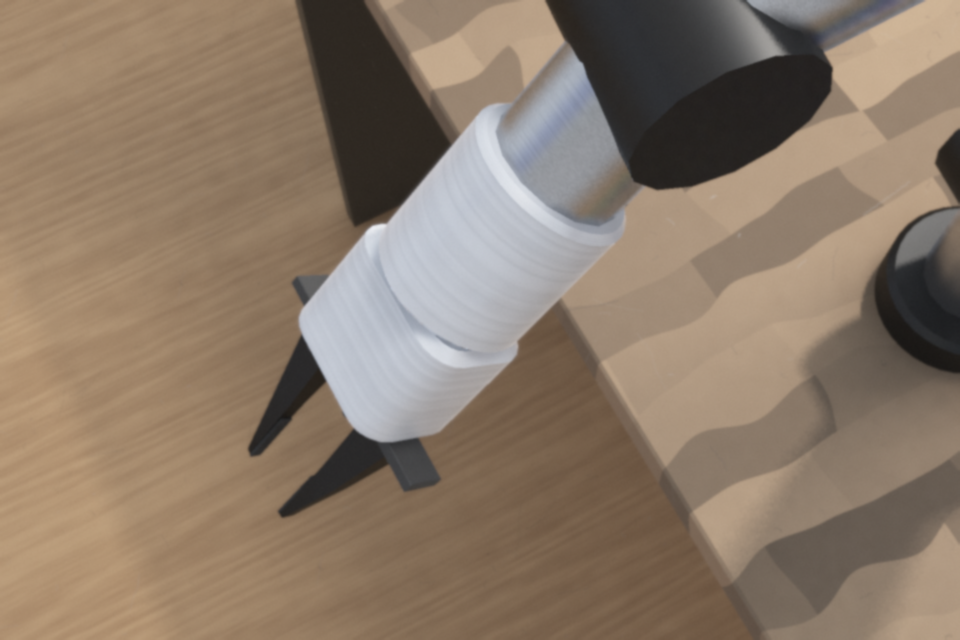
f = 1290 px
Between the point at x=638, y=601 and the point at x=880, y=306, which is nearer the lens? The point at x=880, y=306
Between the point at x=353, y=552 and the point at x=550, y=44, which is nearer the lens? The point at x=550, y=44
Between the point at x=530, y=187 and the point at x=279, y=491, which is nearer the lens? The point at x=530, y=187
